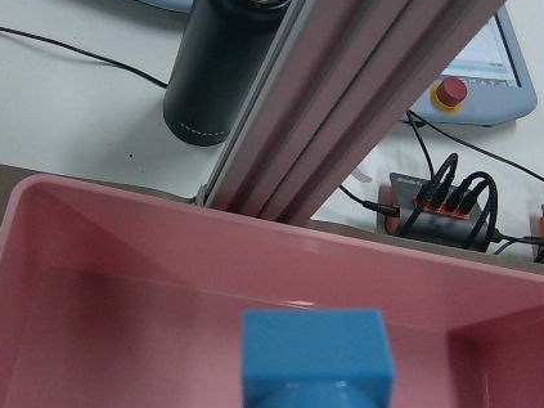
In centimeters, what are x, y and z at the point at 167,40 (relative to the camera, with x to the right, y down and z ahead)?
(-10.4, -16.3, 59.6)

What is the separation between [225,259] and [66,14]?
14.13 inches

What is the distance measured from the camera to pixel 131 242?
0.33 meters

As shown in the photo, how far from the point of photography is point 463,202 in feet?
1.88

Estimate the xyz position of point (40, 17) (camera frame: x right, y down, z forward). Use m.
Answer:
(-0.219, -0.177, 0.563)

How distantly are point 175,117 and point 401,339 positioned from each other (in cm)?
27.2

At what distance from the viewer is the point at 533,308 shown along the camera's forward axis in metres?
0.38

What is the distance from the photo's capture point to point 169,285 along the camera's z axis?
1.243 ft

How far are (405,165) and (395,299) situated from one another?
26.9 cm

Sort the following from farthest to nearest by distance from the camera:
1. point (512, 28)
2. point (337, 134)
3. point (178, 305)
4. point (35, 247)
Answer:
point (512, 28), point (178, 305), point (35, 247), point (337, 134)

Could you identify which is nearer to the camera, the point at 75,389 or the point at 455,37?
the point at 455,37

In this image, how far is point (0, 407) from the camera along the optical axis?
316mm

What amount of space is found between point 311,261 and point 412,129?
0.35 m

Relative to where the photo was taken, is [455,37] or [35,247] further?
[35,247]

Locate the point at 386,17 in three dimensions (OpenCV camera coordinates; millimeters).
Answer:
(40, -66, 211)

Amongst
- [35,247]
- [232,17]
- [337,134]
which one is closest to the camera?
[337,134]

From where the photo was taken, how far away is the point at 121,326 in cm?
36.0

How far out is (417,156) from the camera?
631 mm

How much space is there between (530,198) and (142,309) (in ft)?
1.52

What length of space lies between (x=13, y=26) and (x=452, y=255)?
438 mm

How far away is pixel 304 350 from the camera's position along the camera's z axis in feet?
0.47

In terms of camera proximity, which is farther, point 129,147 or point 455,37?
point 129,147

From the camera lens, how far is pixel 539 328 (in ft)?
1.24
